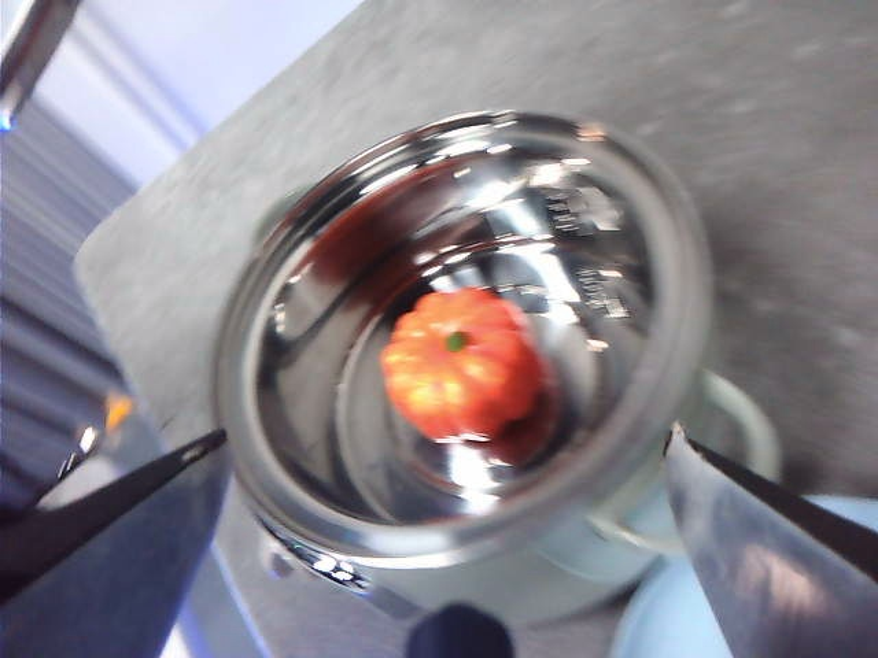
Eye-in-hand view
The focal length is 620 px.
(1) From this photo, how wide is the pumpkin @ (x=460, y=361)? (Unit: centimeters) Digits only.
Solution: 7.8
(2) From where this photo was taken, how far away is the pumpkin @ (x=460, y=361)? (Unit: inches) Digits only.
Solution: 11.7
